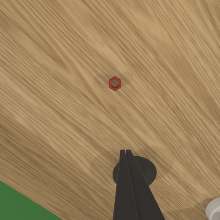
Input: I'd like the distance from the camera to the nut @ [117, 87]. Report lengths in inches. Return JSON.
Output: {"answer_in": 10.2}
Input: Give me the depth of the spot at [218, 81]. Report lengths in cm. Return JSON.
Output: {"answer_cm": 26.2}
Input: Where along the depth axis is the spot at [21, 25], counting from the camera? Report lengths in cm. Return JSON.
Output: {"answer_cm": 23.0}
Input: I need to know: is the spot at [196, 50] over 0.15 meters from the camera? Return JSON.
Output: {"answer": true}
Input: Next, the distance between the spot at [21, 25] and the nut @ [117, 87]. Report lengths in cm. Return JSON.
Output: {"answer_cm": 16.5}
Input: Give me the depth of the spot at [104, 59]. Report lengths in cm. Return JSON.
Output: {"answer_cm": 24.9}
